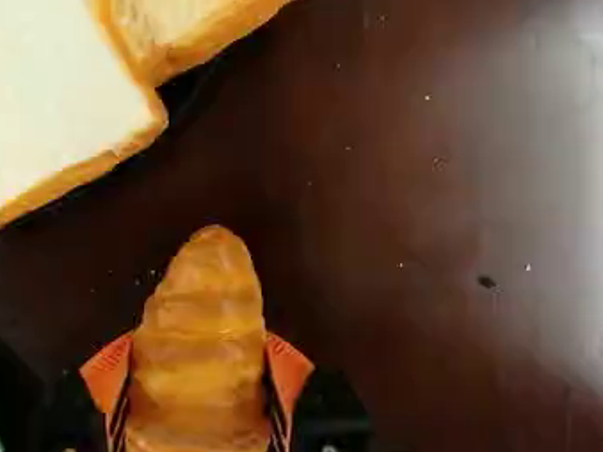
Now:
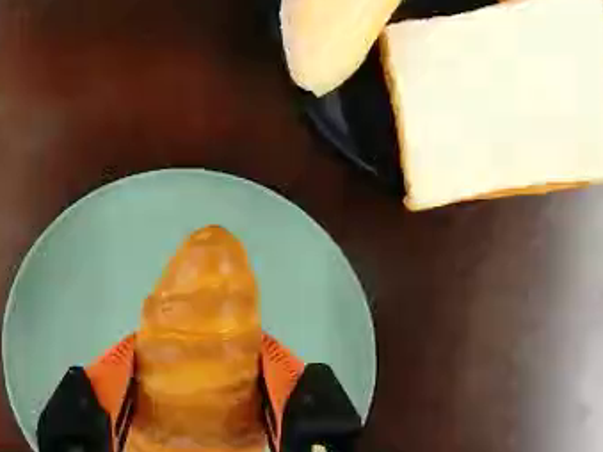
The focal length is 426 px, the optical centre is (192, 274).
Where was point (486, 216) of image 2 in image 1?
[98, 222]
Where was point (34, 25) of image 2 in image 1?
out of view
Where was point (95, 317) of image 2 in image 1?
out of view
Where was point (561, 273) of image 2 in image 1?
hidden
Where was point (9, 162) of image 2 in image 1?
out of view
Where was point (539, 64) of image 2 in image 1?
out of view
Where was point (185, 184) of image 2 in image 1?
out of view
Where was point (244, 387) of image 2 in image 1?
moved
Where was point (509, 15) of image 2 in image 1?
out of view
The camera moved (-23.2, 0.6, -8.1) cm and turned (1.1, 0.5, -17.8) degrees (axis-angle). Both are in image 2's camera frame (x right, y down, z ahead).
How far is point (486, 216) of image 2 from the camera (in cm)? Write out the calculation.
Same point in image 1: (98, 222)
Lens distortion: small
With the camera's turn undone = (98, 222) rotated by (-1.1, -0.5, 17.8) degrees = (114, 203)
Shift in x = 114 − 486 = -372 px
Pixels from centre = 114 − 192 = -78 px
Depth = (focal length × move right − pixels from centre × move ahead) ÷ shift = (426 × (-23.2) − (-78) × (-8.1)) ÷ (-372) = (-9883.2 − 631.8) ÷ (-372) = -10515 ÷ (-372) = 28.3 cm
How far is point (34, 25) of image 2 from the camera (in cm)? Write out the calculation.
Same point in image 1: out of view, so can't triangulate
Estimated depth ≈ 30.0 cm
